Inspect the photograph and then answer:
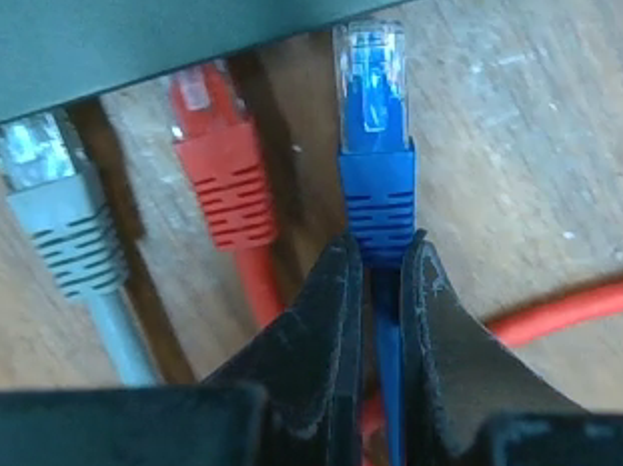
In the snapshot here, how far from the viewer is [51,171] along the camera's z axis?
133 mm

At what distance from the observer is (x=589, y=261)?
0.159 m

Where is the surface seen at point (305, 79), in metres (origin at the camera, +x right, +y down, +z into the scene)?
(-0.001, -0.029, 0.146)

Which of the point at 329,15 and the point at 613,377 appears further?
the point at 613,377

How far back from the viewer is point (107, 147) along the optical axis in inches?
5.87

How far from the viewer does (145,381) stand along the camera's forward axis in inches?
5.97

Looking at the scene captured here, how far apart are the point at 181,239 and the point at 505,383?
0.289 feet

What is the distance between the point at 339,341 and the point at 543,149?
75 millimetres

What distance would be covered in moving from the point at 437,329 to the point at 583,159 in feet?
0.236

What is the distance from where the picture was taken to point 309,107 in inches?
5.80

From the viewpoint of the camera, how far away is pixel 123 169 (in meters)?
0.151

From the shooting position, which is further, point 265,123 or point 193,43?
point 265,123

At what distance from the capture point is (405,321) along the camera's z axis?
0.104 m

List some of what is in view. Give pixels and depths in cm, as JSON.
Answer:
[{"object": "red plug", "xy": [217, 155], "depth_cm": 13.3}, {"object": "grey plug", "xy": [55, 193], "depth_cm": 13.4}, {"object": "blue plug", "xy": [373, 125], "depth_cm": 12.7}]

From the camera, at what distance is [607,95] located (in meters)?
0.148

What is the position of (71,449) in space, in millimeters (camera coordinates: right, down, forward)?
(-10, 9, 35)

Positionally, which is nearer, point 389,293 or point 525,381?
point 525,381
